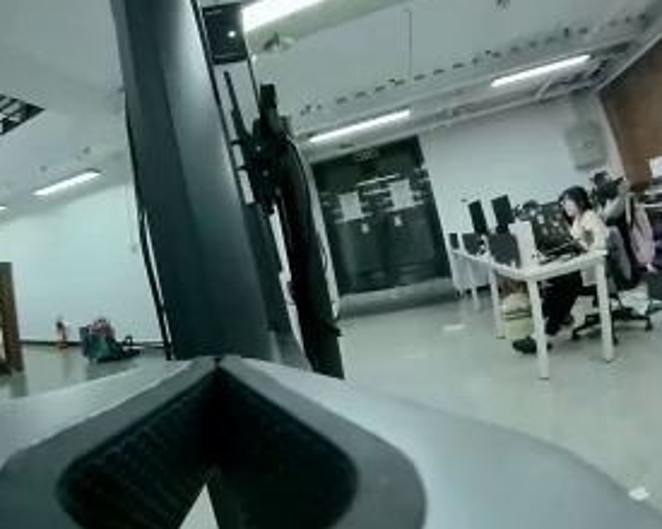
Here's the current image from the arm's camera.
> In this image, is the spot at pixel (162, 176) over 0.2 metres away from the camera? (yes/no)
no
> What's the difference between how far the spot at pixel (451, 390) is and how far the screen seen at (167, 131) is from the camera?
2.59 metres, approximately.
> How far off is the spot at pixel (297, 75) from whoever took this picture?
About 3.20 metres.
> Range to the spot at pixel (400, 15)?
I'd estimate 2.57 metres.
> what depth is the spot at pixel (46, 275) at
The spot at pixel (46, 275) sits about 4.21 metres away.
